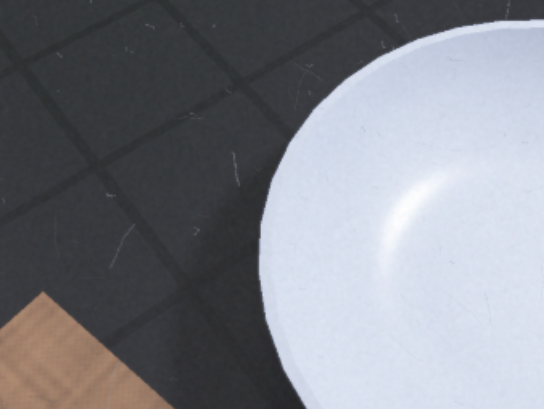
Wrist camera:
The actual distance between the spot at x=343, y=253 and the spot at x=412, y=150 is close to 4.1 centimeters.
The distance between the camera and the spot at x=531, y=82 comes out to 24.4 centimeters.
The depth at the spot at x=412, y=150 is 24.3 centimeters.
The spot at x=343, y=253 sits 22.6 centimeters from the camera.
